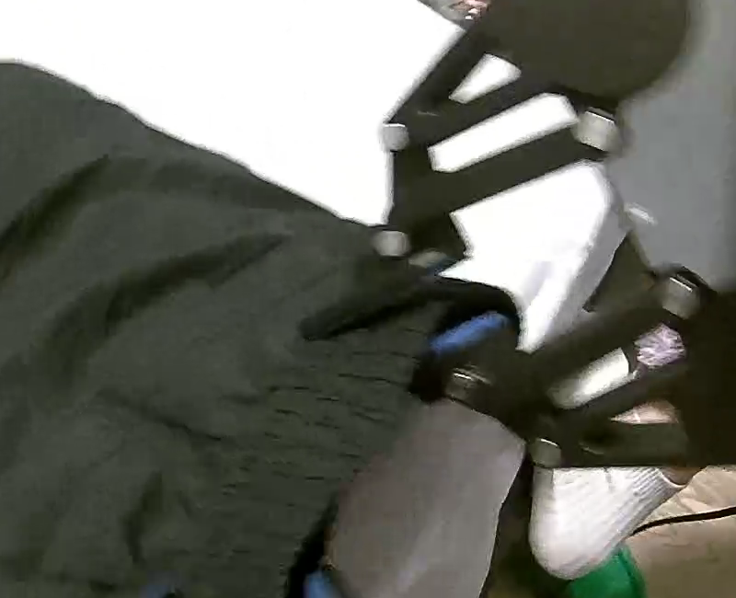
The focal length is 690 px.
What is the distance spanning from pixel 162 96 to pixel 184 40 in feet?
0.296

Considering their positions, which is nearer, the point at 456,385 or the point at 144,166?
the point at 456,385

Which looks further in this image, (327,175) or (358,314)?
(327,175)

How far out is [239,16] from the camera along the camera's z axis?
1.611 feet

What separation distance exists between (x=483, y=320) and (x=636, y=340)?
0.143 feet

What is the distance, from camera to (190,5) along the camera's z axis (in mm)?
510

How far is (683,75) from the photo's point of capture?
0.416 feet

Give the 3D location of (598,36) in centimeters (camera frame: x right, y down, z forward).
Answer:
(5.0, -5.7, 13.4)

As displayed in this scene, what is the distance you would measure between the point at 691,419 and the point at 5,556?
182 millimetres

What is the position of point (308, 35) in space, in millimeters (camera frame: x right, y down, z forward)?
(-35, -188, 461)

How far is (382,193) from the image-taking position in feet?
1.058

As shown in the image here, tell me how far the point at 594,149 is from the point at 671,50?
0.029 meters

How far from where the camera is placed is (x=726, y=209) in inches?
5.04

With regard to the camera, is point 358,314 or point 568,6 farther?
point 358,314

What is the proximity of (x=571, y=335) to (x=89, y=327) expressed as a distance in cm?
15.5

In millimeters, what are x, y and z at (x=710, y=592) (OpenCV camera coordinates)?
(433, 325, 705)

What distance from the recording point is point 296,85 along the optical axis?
0.400m

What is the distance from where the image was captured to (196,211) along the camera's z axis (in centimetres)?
26.4

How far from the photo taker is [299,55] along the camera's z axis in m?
0.434

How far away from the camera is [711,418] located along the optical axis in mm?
141

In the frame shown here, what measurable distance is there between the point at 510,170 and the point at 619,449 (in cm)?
7.2

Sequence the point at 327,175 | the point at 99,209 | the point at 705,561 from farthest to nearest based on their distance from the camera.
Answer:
the point at 705,561 → the point at 327,175 → the point at 99,209

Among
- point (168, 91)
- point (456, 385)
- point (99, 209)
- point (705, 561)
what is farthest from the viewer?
point (705, 561)
